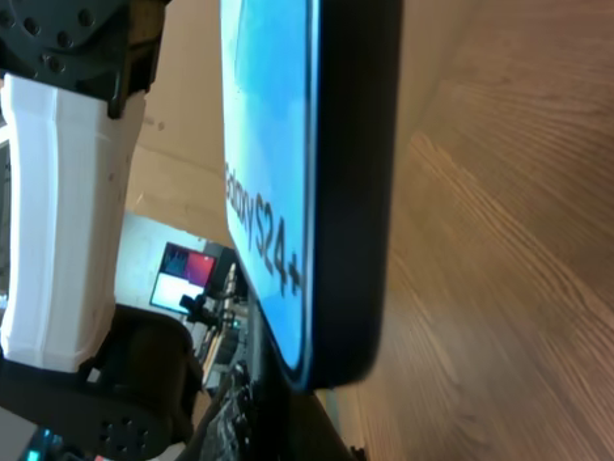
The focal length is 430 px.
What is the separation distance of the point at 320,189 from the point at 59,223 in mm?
230

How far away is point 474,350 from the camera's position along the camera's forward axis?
438 millimetres

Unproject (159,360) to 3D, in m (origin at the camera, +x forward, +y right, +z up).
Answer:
(0.308, -0.110, -0.097)

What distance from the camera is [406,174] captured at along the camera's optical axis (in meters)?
0.74

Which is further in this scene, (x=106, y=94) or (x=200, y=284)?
(x=200, y=284)

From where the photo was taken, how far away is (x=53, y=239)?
0.746ft

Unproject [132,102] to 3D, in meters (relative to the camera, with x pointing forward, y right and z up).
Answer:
(0.219, -0.093, 0.068)

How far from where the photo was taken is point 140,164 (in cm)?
83.8

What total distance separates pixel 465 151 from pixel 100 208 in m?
0.50

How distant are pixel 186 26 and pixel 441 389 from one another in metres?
0.68

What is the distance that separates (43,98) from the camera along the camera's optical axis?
19.5cm

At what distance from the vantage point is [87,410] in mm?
263

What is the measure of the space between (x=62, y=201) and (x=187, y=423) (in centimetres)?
18.3

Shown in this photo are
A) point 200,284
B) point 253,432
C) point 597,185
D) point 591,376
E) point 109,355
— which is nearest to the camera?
point 253,432

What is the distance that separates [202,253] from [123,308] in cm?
338.5

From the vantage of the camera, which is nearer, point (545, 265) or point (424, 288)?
point (545, 265)

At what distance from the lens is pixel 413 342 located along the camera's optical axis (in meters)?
0.54

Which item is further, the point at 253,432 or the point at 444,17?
the point at 444,17

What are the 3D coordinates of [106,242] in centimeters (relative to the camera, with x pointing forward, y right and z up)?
(24.6, -12.0, -0.7)

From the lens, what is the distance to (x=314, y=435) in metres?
0.06

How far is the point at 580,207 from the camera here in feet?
1.24

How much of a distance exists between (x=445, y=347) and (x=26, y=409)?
0.40 m

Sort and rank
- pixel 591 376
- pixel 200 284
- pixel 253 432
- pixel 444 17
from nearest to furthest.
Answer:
pixel 253 432 → pixel 591 376 → pixel 444 17 → pixel 200 284
